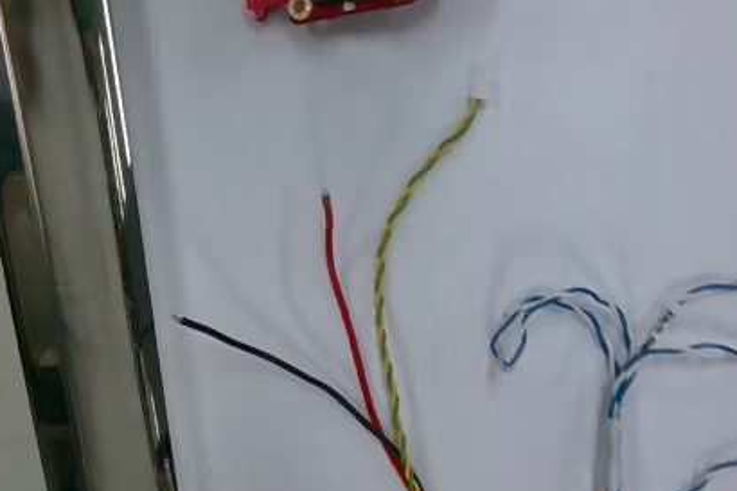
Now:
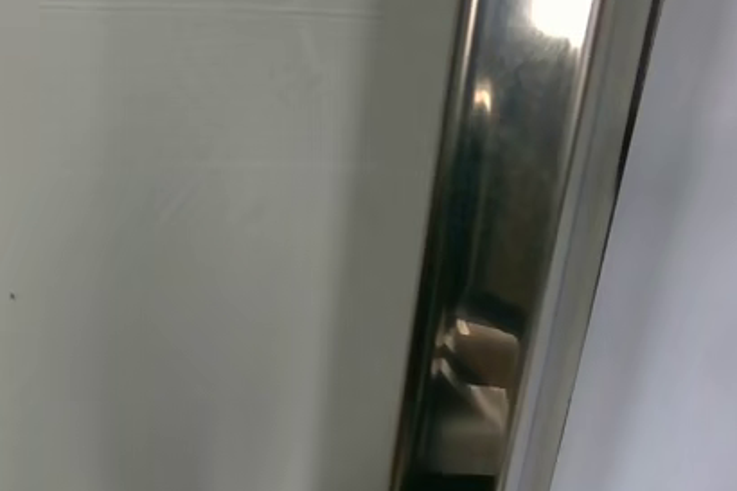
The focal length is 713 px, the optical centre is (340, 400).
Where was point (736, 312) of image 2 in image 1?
[183, 29]
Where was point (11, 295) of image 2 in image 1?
out of view
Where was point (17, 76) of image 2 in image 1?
out of view
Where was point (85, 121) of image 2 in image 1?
out of view
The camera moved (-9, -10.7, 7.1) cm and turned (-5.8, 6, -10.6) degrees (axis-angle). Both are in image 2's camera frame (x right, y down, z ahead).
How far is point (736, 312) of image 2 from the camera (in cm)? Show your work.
Same point in image 1: (183, 29)
Lens distortion: small
Corrected for the turn = (183, 29) rotated by (5.8, -6, 10.6) degrees = (176, -111)
Parallax in x = 176 - 736 = -560 px
Pixels from centre = 176 - 340 = -164 px
Depth = (focal length * move right - pixels from centre * move ahead) / parallax = (713 * (-9) - (-164) * 7.1) / (-560) = (-6417 - (-1164.4)) / (-560) = -5252.6 / (-560) = 9.4 cm
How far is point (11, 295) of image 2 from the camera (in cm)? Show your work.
Same point in image 1: out of view, so can't triangulate
Estimated depth ≈ 10.2 cm
